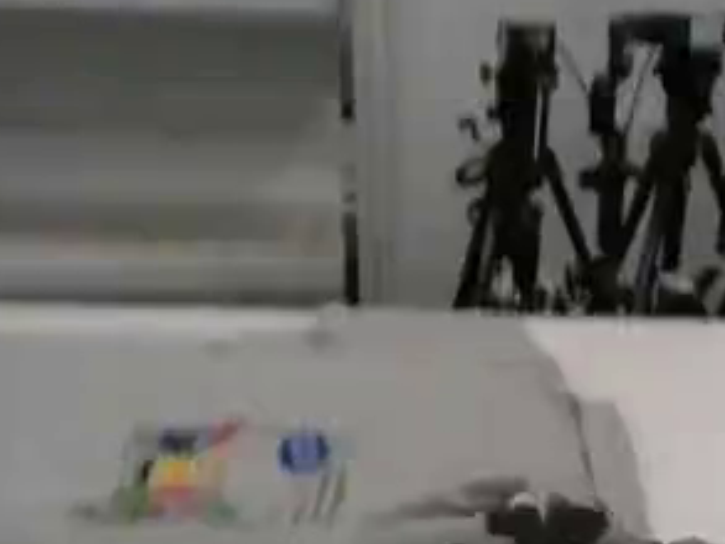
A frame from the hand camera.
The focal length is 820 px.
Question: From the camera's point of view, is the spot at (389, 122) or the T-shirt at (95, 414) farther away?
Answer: the spot at (389, 122)

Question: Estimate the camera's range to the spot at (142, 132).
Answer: 154 cm

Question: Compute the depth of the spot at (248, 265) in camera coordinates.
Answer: 120 cm

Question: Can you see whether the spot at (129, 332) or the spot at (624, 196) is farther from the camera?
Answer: the spot at (624, 196)

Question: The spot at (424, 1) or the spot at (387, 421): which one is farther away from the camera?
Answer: the spot at (424, 1)

